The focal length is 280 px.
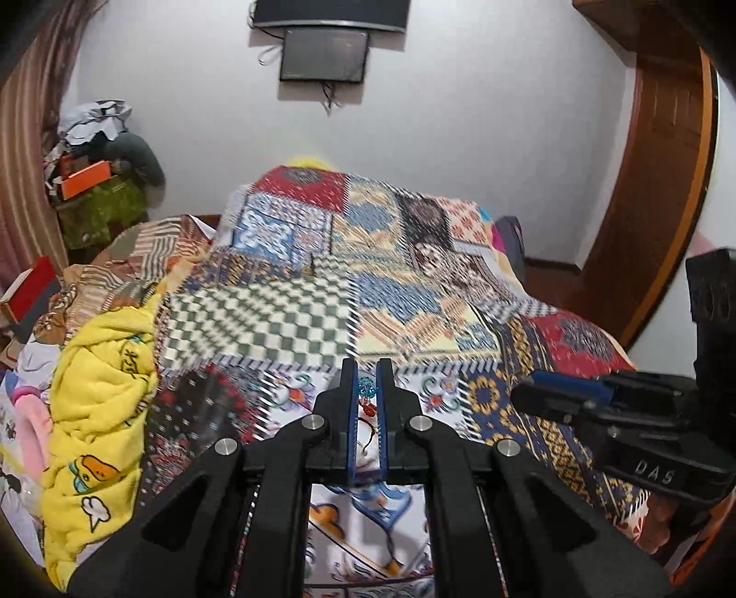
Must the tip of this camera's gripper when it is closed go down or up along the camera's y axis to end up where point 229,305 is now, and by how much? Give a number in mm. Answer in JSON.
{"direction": "up", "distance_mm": 23}

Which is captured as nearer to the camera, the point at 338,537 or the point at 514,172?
the point at 338,537

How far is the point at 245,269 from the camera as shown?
47.9cm

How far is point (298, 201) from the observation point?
2.087 feet

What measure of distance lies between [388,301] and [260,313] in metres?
0.151

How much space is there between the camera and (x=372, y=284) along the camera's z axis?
0.370 metres

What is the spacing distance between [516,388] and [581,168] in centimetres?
205.7

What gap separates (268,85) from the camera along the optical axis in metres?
1.018

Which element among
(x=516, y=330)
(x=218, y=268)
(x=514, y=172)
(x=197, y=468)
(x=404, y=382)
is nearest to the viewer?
(x=197, y=468)

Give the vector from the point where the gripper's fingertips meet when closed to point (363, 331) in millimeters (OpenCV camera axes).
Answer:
(-7, 3, 178)

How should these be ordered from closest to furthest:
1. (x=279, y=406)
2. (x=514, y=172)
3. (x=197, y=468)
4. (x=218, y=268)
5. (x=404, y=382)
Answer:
(x=197, y=468)
(x=279, y=406)
(x=404, y=382)
(x=218, y=268)
(x=514, y=172)

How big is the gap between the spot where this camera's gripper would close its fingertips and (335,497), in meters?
0.128

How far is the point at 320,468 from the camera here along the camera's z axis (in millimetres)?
65

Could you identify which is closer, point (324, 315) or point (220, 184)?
point (324, 315)

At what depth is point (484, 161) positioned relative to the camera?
1368 mm

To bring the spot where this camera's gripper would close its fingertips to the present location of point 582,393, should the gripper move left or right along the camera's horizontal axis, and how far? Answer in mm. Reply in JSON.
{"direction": "right", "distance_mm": 111}

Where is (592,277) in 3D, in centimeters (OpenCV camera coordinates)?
(171.0, -14.5, 166.8)

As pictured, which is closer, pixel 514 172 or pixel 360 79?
pixel 360 79

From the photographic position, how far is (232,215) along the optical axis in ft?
1.856

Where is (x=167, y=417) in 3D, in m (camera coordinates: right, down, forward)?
(-0.219, 0.131, 0.229)

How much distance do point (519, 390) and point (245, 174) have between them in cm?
153.7

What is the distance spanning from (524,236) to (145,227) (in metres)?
2.115

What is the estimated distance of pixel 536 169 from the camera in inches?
54.82

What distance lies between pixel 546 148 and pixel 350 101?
118.7 centimetres

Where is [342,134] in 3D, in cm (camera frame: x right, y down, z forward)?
(-13.1, -80.3, 123.7)

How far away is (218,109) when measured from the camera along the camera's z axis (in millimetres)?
1039

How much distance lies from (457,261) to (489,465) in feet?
2.090
